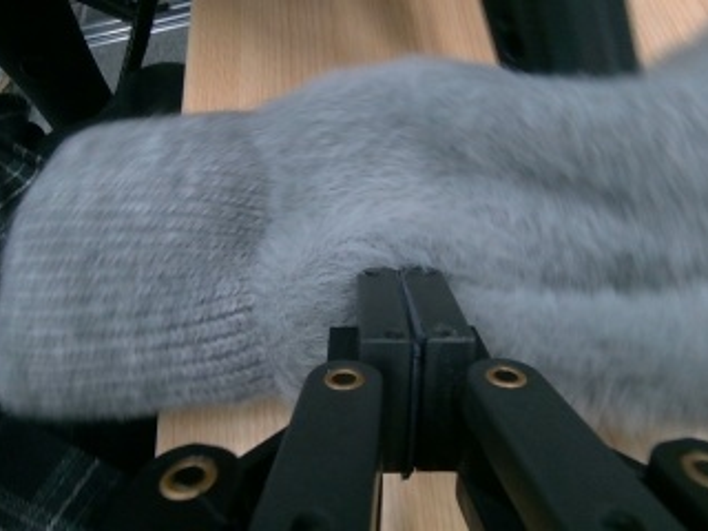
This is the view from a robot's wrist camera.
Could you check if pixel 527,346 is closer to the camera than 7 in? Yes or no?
yes
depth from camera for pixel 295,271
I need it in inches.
4 in
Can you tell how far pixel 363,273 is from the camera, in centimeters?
10 cm
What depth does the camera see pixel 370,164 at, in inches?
5 in
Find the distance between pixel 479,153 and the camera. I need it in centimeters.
12 cm
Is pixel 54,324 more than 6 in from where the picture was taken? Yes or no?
no
